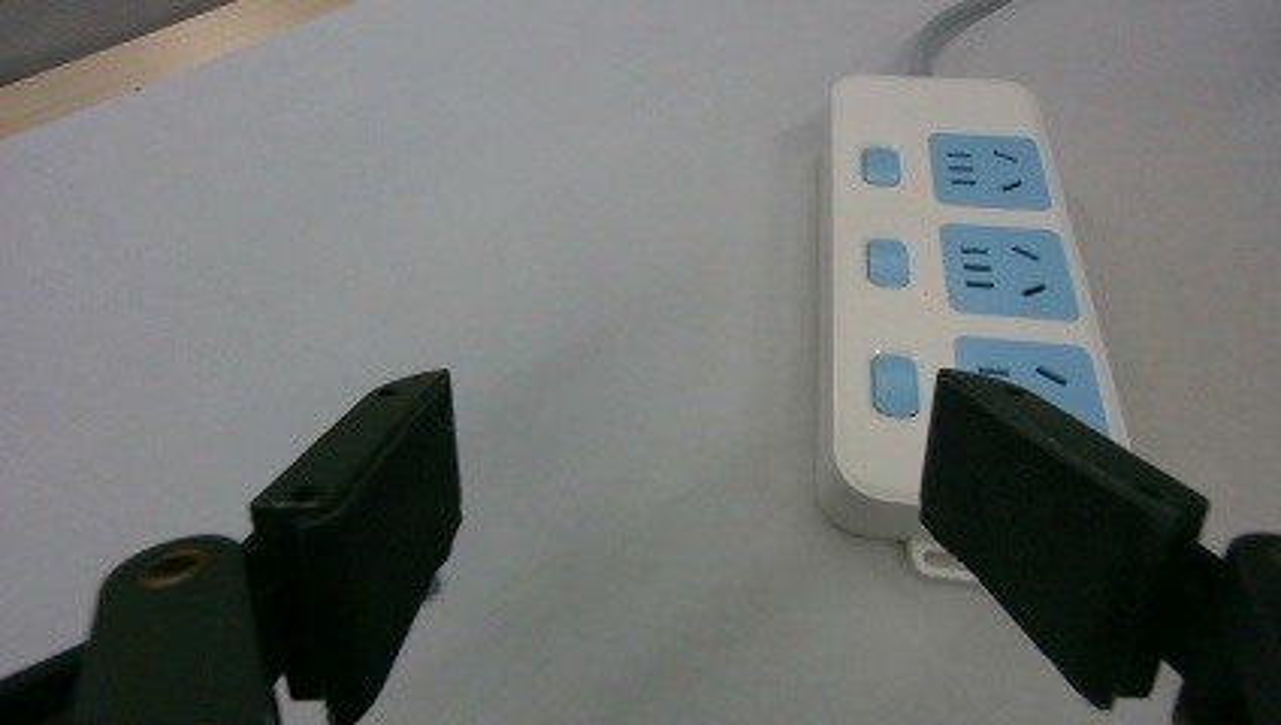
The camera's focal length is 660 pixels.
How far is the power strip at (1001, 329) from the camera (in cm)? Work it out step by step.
Actual size ≈ 7.4 cm
Edge pixels: (824, 324), (1099, 332)
Size in the image = √((1099 - 824)² + (332 - 324)²) = 275 px
Depth = focal length × actual size / size in the image = 660 × 7.4 / 275 = 17.8 cm
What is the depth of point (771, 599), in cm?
17.2
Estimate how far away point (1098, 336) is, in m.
0.178
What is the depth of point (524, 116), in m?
0.288
